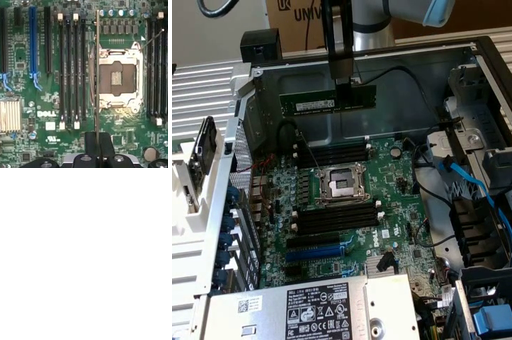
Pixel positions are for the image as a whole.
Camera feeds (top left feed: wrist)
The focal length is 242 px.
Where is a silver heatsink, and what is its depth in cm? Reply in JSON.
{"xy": [4, 115], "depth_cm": 33.7}
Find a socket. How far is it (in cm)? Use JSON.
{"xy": [119, 77], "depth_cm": 34.6}
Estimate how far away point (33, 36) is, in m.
0.34
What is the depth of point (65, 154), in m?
0.35
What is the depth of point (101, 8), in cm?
34.1
